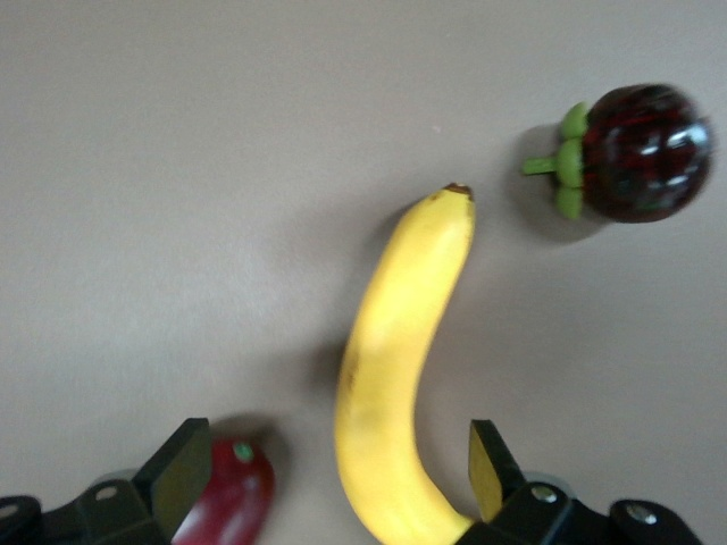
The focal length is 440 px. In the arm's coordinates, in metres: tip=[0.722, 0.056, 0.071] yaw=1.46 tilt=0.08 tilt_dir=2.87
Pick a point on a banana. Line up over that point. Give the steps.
Banana: at (392, 375)
Spot straight below the gripper: (343, 412)
Offset right in the image ≈ 0.022 m
Offset up in the image ≈ 0.018 m
Image right, in the arm's axes = (cos(yaw), sin(yaw)) = (cos(1.46), sin(1.46)) = (0.111, 0.994)
Image up, in the arm's axes = (-sin(yaw), cos(yaw)) = (-0.994, 0.111)
Move = offset right · image right + offset up · image up = 0.022 · (0.111, 0.994) + 0.018 · (-0.994, 0.111) = (-0.015, 0.024) m
Goal = tip + move = (0.722, 0.056) + (-0.015, 0.024) = (0.707, 0.080) m
Distance to move = √((-0.015)² + 0.024²) = 0.028 m
Lined up before moving (within 0.02 m)? 0.028 ≥ 0.02, so no
